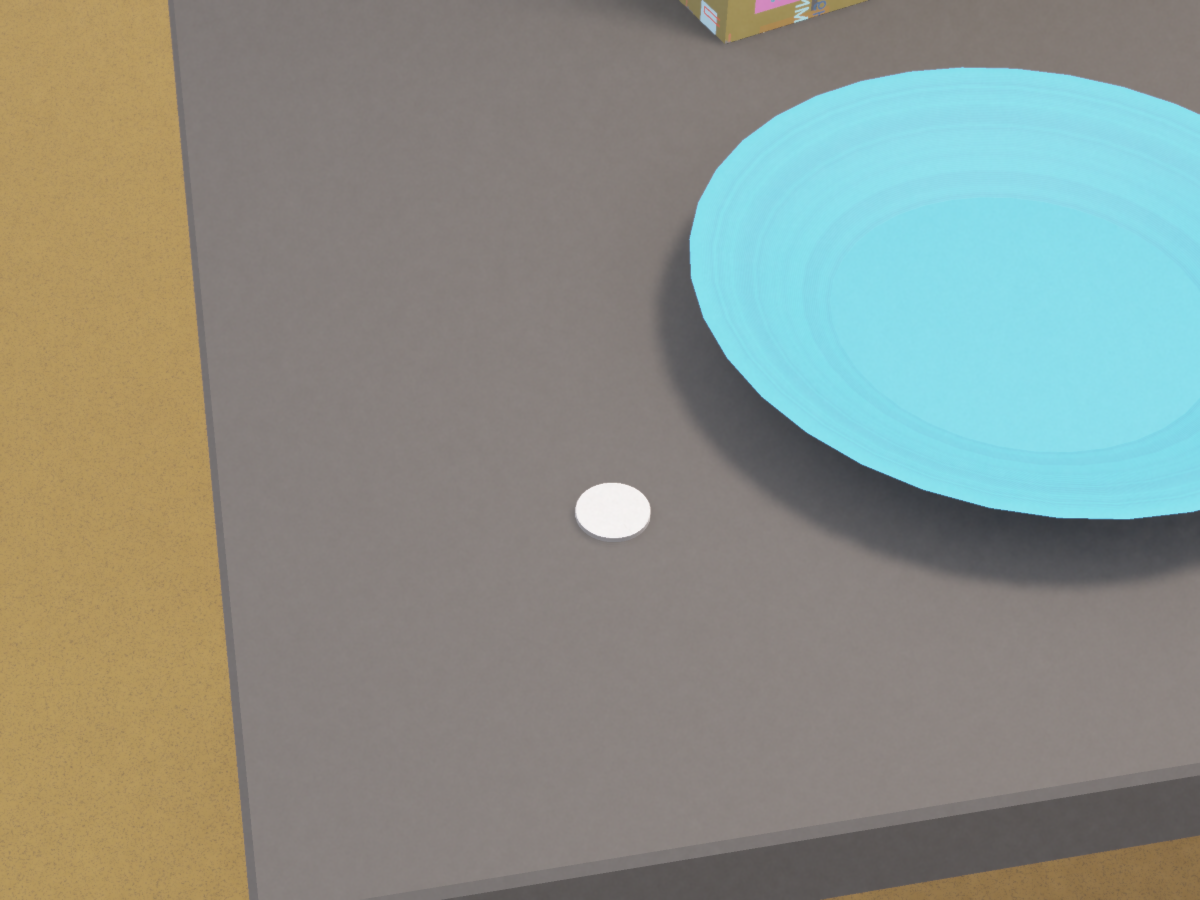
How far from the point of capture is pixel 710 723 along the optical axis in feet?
1.470

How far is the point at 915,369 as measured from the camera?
52.8cm

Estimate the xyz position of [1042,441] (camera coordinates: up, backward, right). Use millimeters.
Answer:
(2, -509, 115)

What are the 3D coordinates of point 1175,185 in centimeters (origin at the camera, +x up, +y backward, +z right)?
(7.7, -57.4, 16.8)

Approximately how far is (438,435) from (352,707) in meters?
0.090

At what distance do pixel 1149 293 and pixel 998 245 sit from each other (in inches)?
1.75

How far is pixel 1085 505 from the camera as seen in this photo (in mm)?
470

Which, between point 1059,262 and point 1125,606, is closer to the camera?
point 1125,606

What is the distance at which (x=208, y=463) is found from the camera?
1658mm

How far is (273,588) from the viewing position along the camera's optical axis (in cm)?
47.4

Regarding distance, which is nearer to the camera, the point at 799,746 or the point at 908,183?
the point at 799,746

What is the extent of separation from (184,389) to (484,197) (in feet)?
3.888

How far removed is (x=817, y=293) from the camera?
1.792 ft

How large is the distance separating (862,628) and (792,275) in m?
0.120

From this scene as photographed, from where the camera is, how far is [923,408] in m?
0.517

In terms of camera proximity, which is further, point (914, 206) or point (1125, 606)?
point (914, 206)

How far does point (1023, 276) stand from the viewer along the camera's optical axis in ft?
1.824

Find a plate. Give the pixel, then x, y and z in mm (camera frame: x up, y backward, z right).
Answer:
(973, 285), at (46, -553, 105)
